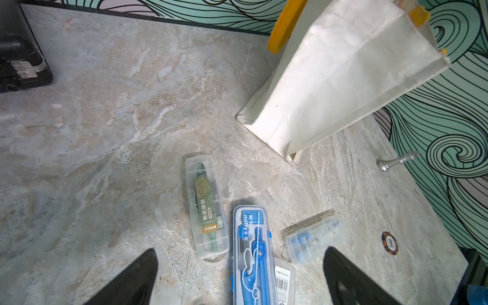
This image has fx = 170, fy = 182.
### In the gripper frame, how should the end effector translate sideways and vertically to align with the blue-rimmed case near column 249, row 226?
right 13 mm, then down 102 mm

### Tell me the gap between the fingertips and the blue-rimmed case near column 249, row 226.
~150 mm

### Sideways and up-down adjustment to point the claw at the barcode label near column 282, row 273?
right 56 mm, then down 151 mm

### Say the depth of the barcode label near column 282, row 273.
~232 mm

